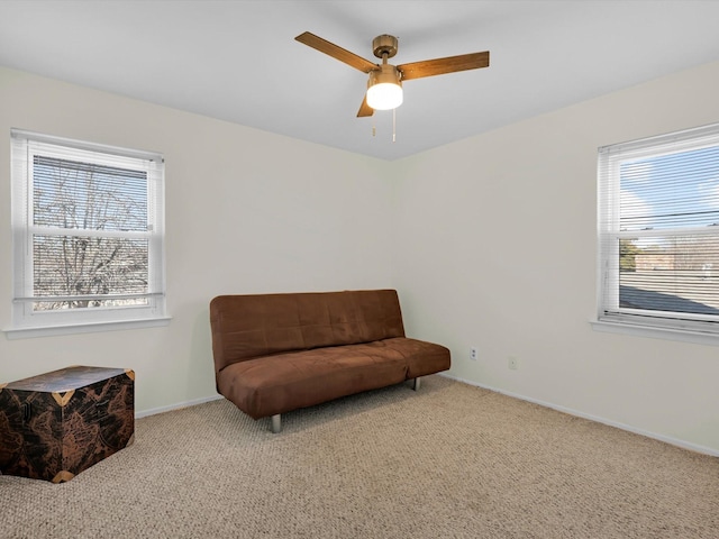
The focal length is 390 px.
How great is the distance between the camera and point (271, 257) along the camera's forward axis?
3557mm

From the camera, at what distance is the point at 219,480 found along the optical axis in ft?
6.67

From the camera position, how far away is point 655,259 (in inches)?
104

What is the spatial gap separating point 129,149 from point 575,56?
9.96ft

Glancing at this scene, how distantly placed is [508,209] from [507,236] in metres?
0.23

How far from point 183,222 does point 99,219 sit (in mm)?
556

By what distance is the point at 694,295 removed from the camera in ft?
8.11

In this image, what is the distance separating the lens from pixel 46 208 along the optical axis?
258 centimetres

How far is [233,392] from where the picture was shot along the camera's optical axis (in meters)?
2.64

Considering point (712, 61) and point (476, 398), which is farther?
point (476, 398)

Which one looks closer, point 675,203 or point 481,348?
point 675,203

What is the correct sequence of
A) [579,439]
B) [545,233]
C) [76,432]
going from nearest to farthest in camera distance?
[76,432]
[579,439]
[545,233]

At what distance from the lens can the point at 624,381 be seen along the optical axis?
106 inches

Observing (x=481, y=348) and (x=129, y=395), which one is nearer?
(x=129, y=395)

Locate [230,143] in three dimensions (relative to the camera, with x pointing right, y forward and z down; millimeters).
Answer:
(-1096, 3297, -1077)

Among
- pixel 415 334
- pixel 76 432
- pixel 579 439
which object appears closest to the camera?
pixel 76 432

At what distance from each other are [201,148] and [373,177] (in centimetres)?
185

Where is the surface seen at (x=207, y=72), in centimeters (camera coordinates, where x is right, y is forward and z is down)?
(-95, 242, -124)

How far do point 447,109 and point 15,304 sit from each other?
3247 mm

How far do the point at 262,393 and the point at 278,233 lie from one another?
5.30 ft

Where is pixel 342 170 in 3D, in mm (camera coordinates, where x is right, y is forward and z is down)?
(-182, 4035, -1037)

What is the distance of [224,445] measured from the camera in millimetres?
2424

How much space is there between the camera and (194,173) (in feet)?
10.3
